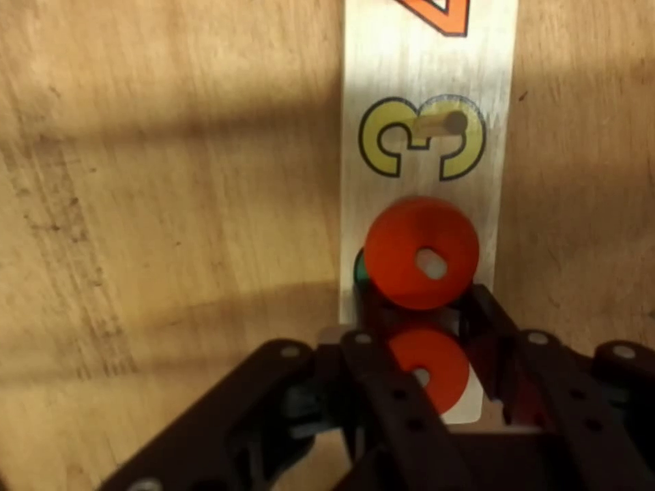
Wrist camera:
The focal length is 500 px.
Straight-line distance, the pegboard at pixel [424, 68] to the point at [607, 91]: 6.5 cm.
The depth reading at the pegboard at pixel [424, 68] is 16.5 cm.
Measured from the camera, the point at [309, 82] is 16.6 cm away.
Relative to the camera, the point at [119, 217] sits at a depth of 17.2 cm.
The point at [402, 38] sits 16.2 cm from the camera.
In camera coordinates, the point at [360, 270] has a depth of 17.5 cm.
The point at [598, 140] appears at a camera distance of 17.6 cm.
